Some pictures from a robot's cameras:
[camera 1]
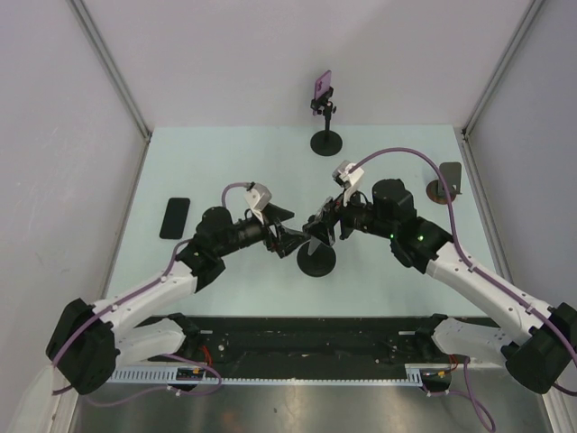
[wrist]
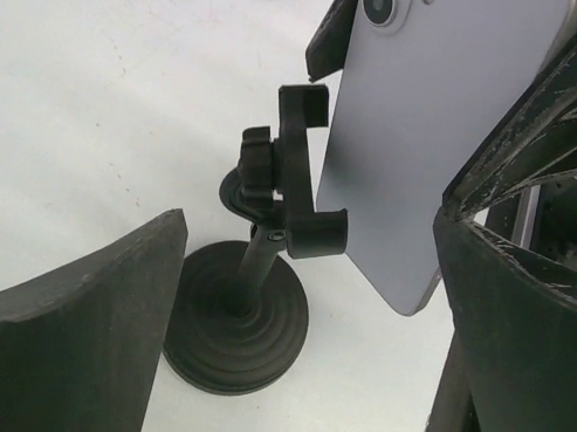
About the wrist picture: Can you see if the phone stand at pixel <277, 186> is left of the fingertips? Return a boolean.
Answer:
True
